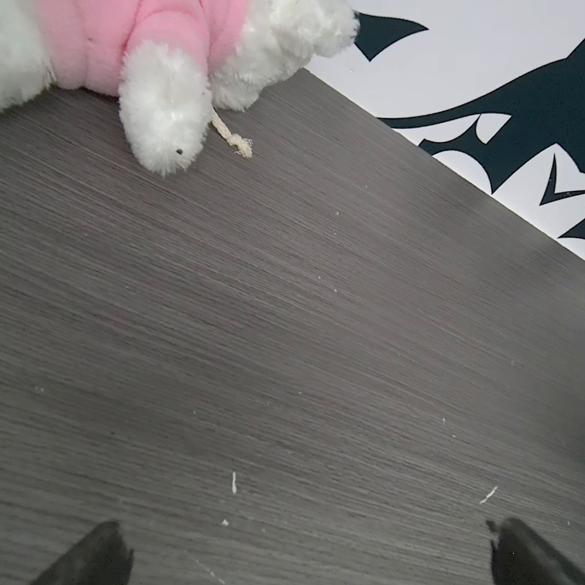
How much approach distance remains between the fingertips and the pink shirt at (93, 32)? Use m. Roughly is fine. 0.18 m
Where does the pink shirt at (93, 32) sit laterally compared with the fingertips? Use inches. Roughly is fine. left: 4 in
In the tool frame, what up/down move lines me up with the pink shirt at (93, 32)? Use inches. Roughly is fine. up: 5 in
